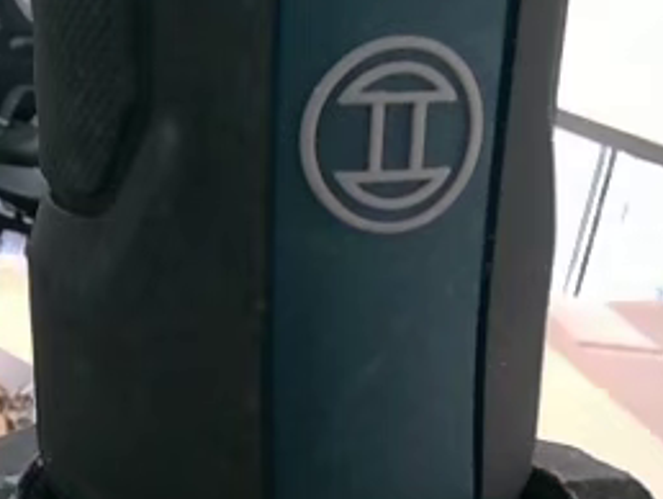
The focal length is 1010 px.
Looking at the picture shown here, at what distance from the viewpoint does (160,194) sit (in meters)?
0.062

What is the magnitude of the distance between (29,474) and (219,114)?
3.6cm

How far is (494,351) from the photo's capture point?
2.77 inches

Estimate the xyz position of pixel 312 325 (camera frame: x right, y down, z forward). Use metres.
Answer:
(-0.001, 0.005, 0.064)

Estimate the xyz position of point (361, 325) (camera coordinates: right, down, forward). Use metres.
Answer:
(0.002, 0.005, 0.064)

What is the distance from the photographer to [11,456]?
82 mm

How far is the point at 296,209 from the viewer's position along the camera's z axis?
62 millimetres

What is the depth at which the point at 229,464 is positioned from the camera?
0.065 m

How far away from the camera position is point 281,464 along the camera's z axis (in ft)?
0.214

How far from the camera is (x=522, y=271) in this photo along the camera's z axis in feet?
0.231

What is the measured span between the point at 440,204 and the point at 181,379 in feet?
0.065

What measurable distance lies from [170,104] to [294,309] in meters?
0.015

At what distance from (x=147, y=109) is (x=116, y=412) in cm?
2.0

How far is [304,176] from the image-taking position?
0.062m

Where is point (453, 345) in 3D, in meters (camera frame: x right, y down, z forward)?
(0.008, 0.006, 0.068)

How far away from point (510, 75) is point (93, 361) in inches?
1.28

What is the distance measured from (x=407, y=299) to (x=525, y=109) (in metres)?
0.014

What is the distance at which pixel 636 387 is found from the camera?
0.620m
